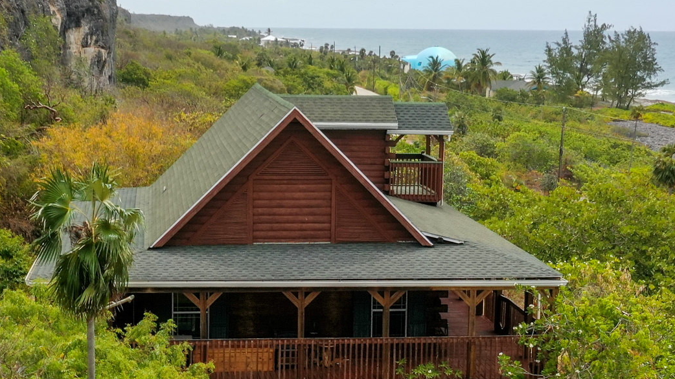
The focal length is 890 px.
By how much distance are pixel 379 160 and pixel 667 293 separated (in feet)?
26.8

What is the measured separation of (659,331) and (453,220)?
6.69 m

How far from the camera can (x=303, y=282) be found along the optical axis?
710 inches

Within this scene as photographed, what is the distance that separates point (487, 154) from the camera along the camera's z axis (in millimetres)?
64652

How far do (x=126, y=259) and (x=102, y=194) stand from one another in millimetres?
1030

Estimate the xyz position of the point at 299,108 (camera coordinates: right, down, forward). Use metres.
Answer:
(-0.98, -2.00, 22.56)

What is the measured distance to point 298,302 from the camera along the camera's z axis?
60.3 ft

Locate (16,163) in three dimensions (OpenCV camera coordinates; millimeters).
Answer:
(-12301, -967, 33672)

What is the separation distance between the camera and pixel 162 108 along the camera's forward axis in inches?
1956

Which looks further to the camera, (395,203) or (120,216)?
(395,203)

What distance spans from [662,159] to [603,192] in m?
30.1

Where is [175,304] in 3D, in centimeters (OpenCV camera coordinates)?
(-392, 279, 2112)

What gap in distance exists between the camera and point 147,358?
15.2 m

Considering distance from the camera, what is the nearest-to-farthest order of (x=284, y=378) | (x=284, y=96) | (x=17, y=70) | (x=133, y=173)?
(x=284, y=378) → (x=284, y=96) → (x=133, y=173) → (x=17, y=70)

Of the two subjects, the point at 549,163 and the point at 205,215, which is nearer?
the point at 205,215

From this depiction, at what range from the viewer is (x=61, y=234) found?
43.1ft

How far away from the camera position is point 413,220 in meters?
22.4

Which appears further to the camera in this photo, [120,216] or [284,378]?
[284,378]

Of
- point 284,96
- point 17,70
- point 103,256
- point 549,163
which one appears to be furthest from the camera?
point 549,163

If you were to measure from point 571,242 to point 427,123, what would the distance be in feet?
20.0

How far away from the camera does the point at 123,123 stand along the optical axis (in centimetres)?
3562

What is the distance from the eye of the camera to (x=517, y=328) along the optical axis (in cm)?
1882

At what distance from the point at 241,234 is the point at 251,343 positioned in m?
2.98
